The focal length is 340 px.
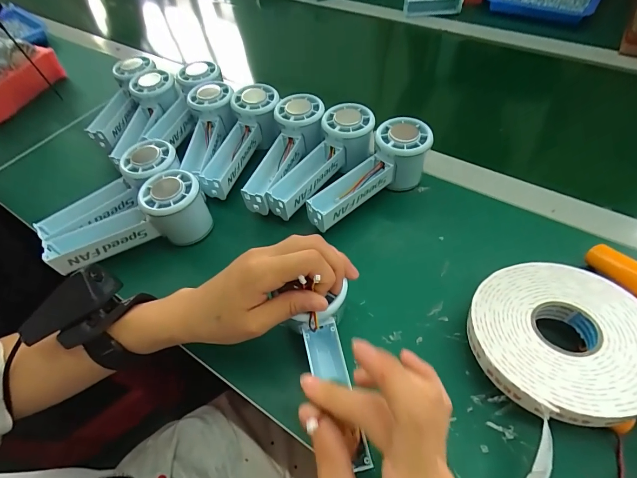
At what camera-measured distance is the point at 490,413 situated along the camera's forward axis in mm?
250

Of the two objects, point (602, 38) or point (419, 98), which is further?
point (419, 98)

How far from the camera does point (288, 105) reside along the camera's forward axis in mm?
390

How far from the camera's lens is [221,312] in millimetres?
233

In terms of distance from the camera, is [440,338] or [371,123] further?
[371,123]

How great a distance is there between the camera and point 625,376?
21.5 cm

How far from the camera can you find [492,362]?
9.17 inches

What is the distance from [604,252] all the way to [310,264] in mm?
268

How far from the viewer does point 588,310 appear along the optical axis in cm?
24.8

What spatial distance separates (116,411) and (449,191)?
86.0 cm

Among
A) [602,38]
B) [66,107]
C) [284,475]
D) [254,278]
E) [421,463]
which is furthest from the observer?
[602,38]

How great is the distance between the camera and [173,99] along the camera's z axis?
0.45 meters

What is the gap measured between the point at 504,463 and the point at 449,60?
31.37 inches

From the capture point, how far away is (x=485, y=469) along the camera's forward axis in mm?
230

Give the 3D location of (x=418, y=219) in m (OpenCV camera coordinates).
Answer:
(0.113, -0.022, 0.385)

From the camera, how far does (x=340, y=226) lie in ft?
1.15

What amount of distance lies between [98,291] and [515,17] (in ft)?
2.67

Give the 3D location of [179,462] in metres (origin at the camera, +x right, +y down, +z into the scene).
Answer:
(-0.149, 0.238, 0.364)

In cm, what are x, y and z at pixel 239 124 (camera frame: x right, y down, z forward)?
(-9.5, -13.8, 40.9)

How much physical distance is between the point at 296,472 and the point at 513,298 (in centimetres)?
30.1

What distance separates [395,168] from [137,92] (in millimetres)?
345

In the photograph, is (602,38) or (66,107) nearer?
(66,107)

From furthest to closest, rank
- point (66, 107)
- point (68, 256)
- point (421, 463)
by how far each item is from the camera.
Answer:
point (66, 107) > point (68, 256) > point (421, 463)
